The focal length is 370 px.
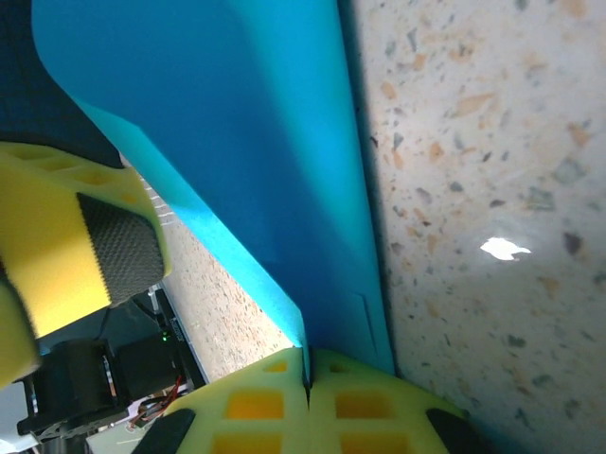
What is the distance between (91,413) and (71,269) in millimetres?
341

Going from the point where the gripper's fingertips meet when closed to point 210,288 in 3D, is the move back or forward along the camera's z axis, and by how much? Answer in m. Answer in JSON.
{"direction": "forward", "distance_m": 0.125}

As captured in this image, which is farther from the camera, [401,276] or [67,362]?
[67,362]

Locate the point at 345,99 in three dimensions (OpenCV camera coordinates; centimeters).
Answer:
(0.7, -2.2, 6.1)

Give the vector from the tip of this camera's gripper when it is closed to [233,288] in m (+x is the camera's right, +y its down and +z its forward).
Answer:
(-0.034, -0.008, 0.079)

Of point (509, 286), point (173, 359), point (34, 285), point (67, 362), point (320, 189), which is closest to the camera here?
point (509, 286)

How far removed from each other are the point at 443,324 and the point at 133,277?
0.069 meters

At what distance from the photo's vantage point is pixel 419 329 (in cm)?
6.6

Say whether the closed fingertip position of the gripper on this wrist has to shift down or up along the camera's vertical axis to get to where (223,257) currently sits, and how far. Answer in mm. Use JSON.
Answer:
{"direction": "up", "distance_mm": 28}

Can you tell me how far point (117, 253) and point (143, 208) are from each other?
1.2cm

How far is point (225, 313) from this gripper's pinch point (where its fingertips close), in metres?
0.115

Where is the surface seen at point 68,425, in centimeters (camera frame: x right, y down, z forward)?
(-21.8, 18.0, 34.0)

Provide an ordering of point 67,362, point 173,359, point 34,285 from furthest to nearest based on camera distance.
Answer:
point 173,359 > point 67,362 > point 34,285

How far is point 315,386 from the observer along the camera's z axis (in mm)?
69

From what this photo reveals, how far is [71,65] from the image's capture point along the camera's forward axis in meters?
0.063

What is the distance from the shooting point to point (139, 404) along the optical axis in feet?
1.317

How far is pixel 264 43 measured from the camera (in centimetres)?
6.6

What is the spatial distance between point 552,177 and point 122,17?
7.2cm

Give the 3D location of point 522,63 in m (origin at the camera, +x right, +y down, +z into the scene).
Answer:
(0.024, -0.018, 0.040)

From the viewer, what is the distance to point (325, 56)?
60mm

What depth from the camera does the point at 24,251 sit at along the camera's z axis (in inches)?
3.52

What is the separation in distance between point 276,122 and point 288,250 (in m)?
0.025

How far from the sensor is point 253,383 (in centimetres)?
7.1

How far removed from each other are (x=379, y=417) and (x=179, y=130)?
2.54 inches

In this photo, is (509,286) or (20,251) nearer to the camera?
(509,286)

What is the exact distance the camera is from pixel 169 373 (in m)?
0.404
